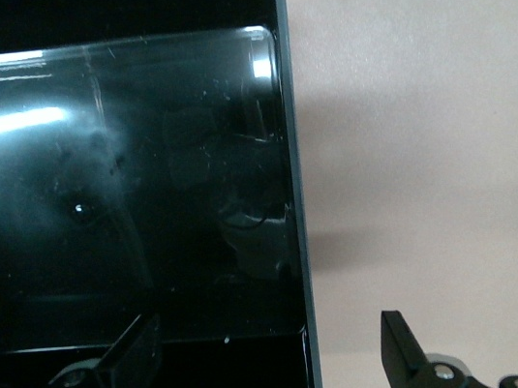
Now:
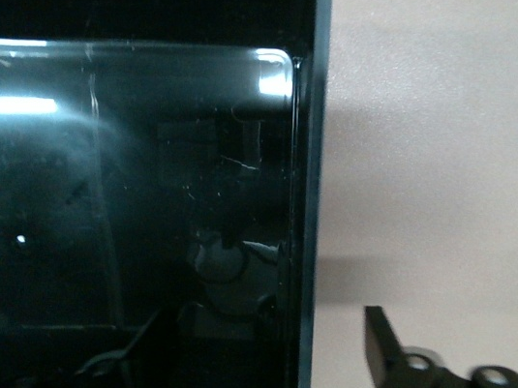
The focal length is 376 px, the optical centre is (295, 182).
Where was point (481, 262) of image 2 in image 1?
[449, 178]
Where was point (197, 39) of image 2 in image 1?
[195, 27]
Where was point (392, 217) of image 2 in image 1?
[371, 150]
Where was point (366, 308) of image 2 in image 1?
on the gripper
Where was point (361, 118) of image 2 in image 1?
[334, 73]
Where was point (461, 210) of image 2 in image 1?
[426, 137]
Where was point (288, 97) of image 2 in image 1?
[273, 63]
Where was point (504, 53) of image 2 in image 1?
[443, 3]
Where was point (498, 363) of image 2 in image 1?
[474, 260]
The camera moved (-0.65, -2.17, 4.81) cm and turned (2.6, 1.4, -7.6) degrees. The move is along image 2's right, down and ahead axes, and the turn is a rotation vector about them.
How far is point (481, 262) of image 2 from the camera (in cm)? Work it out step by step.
In image 1: (449, 178)
Lens distortion: small
Corrected for the turn = (449, 178) rotated by (-2.6, -1.4, 7.6) degrees = (437, 215)
Disparity in y = 215 − 262 = -47 px
Pixels from centre = 215 − 182 = 33 px
Depth = (focal length × move down − pixels from centre × move ahead) ÷ disparity = (376 × (-2.17) − 33 × 4.81) ÷ (-47) = (-815.92 − 158.73) ÷ (-47) = -974.65 ÷ (-47) = 20.7 cm
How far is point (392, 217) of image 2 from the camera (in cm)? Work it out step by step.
In image 1: (371, 150)
Lens distortion: small
Corrected for the turn = (371, 150) rotated by (-2.6, -1.4, 7.6) degrees = (364, 177)
Disparity in y = 177 − 217 = -40 px
Pixels from centre = 177 − 182 = -5 px
Depth = (focal length × move down − pixels from centre × move ahead) ÷ disparity = (376 × (-2.17) − (-5) × 4.81) ÷ (-40) = (-815.92 − (-24.05)) ÷ (-40) = -791.87 ÷ (-40) = 19.8 cm
